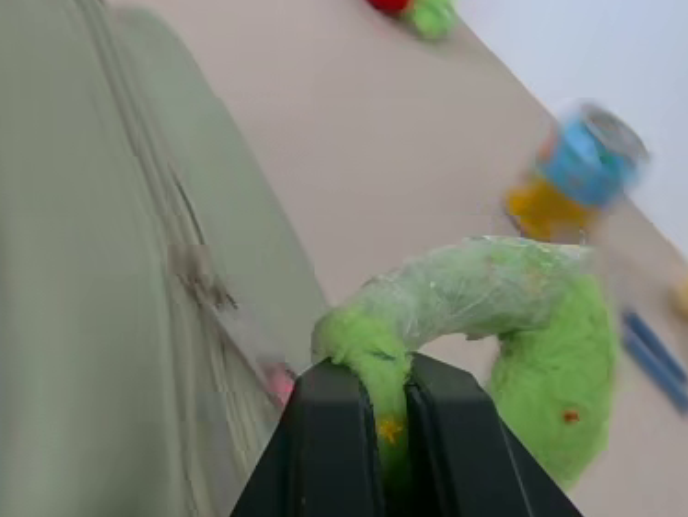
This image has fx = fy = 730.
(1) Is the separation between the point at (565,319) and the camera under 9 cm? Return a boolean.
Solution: false
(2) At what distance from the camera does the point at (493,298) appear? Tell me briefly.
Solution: The distance from the camera to the point at (493,298) is 11.0 cm.
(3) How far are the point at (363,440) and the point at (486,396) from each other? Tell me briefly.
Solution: From the point at (363,440) to the point at (486,396) it is 1.7 cm.
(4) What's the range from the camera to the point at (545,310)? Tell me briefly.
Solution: The estimated depth of the point at (545,310) from the camera is 11.7 cm.
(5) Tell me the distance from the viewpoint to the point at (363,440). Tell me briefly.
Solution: The range from the camera to the point at (363,440) is 7.0 cm.
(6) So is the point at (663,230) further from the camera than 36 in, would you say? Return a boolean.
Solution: false
